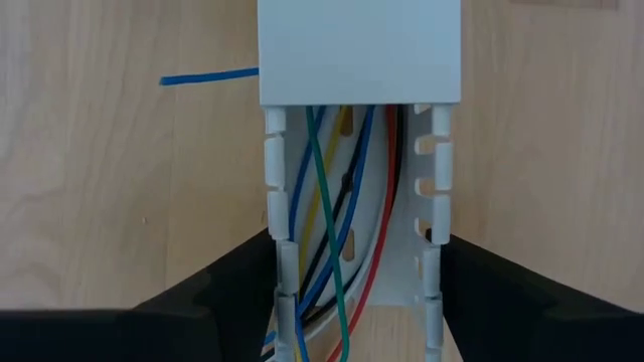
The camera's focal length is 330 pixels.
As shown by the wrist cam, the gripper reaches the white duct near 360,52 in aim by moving up.
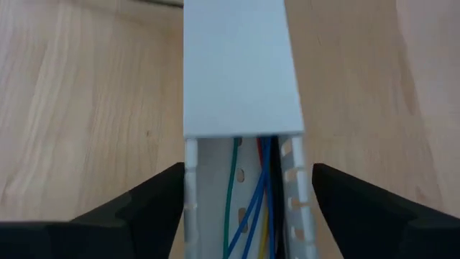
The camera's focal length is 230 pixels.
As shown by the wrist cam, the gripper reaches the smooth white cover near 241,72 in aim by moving up.
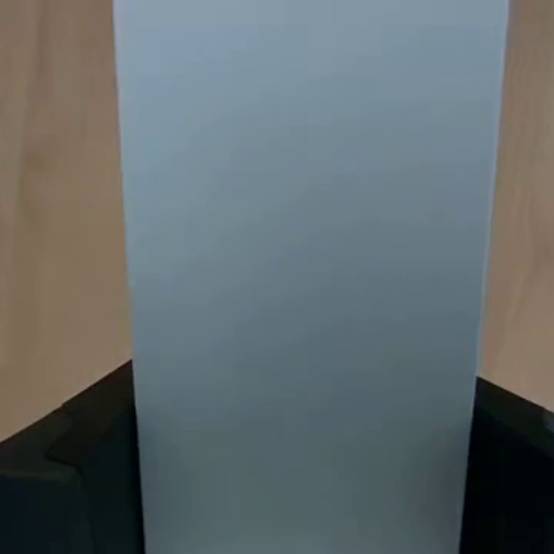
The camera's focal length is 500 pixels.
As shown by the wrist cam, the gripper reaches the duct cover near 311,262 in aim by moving up.
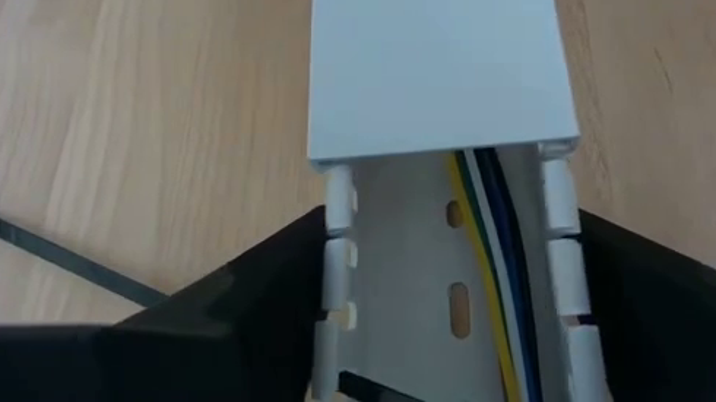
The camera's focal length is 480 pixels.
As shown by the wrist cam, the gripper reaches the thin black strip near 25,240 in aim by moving down.
